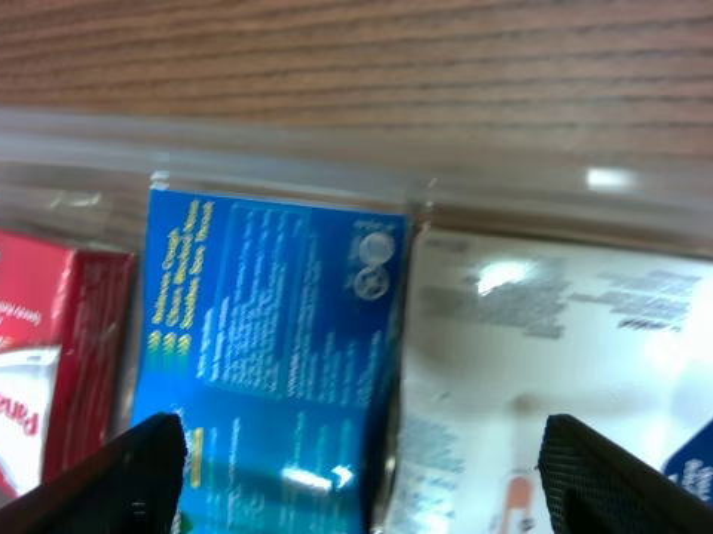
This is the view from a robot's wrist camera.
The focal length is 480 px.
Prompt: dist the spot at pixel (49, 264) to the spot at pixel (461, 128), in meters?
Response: As the crow flies, the spot at pixel (49, 264) to the spot at pixel (461, 128) is 0.142m.

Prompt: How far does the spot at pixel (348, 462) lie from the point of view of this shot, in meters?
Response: The spot at pixel (348, 462) lies at roughly 0.135m from the camera.

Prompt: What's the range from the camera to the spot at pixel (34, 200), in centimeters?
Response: Measured from the camera, the spot at pixel (34, 200) is 19.9cm away.

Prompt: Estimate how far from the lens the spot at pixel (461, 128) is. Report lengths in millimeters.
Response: Measured from the camera, the spot at pixel (461, 128) is 161mm away.

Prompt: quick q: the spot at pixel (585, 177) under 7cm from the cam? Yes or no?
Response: No

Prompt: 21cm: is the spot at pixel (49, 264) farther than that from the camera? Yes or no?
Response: No

